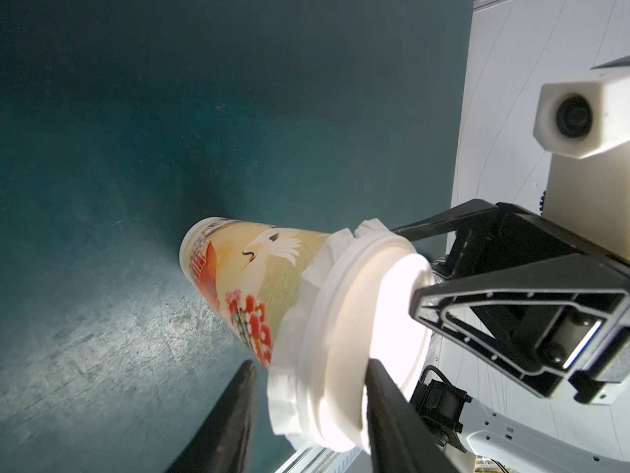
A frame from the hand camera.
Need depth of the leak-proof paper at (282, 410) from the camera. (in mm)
100 millimetres
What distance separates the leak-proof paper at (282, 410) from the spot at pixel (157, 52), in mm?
218 millimetres
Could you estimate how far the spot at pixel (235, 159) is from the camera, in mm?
231 millimetres
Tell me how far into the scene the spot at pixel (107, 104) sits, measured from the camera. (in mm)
164 millimetres
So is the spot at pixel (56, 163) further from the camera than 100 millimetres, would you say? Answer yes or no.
Yes
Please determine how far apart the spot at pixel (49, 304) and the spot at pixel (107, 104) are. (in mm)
124 millimetres
